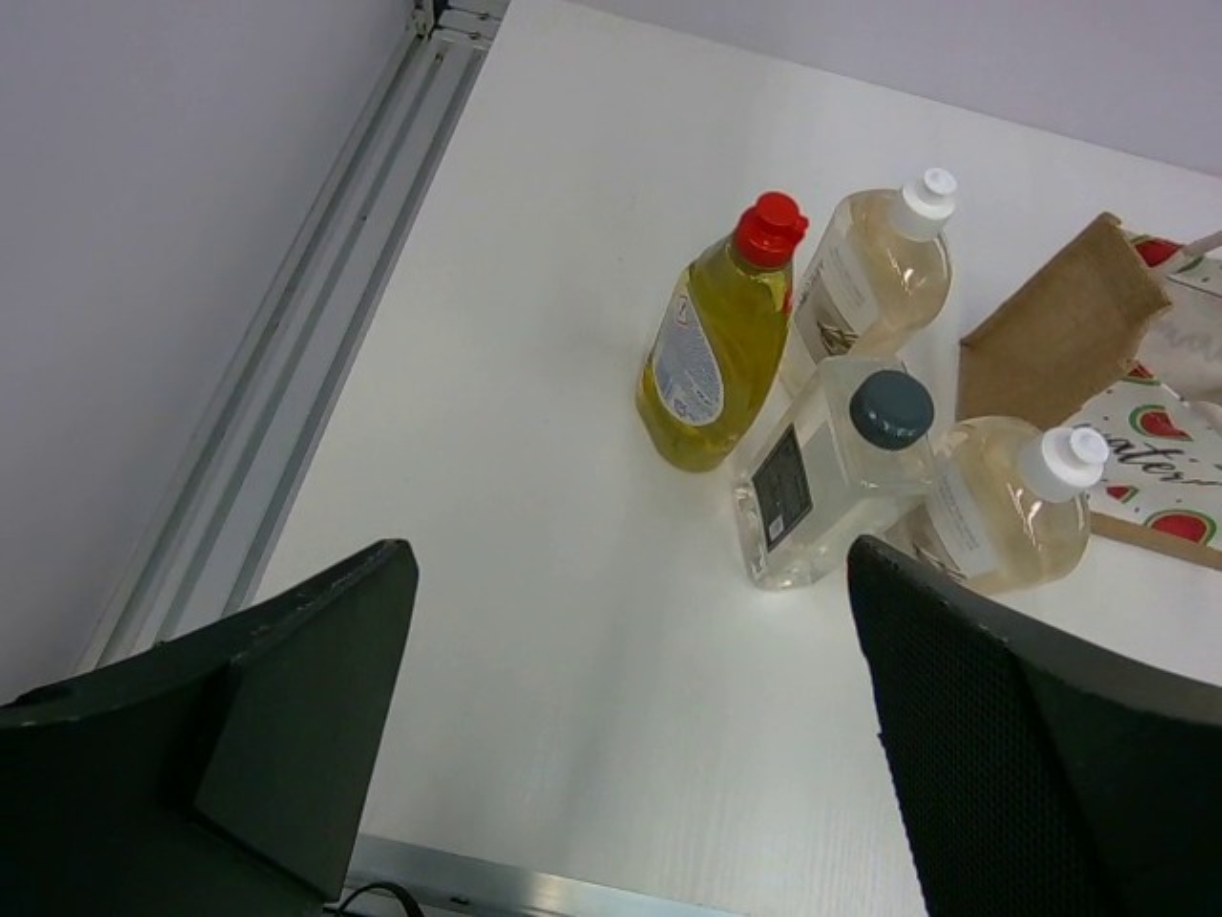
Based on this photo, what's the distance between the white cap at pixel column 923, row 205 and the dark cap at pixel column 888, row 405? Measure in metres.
0.130 metres
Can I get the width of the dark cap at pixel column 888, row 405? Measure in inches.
1.4 inches
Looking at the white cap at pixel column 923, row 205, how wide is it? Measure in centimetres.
2.9 centimetres
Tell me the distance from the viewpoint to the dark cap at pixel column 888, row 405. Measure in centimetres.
33.1 centimetres
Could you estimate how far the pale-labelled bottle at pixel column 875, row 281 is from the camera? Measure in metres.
0.417 metres
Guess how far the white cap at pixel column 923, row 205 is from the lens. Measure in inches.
15.3 inches
